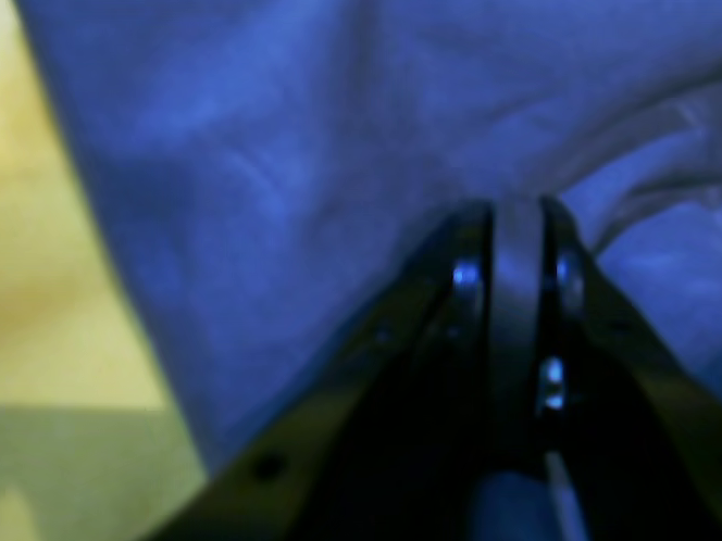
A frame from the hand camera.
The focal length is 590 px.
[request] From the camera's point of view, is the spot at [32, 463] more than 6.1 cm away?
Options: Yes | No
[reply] Yes
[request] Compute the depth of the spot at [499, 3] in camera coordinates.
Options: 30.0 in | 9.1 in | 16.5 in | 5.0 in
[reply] 5.0 in
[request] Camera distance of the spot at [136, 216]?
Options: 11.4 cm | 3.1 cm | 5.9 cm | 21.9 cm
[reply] 11.4 cm
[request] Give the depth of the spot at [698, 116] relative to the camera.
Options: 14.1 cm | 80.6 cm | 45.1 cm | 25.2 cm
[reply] 14.1 cm
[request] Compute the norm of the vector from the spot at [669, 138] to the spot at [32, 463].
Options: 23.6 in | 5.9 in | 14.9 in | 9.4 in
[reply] 5.9 in
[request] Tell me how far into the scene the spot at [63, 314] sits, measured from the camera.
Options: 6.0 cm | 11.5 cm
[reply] 11.5 cm
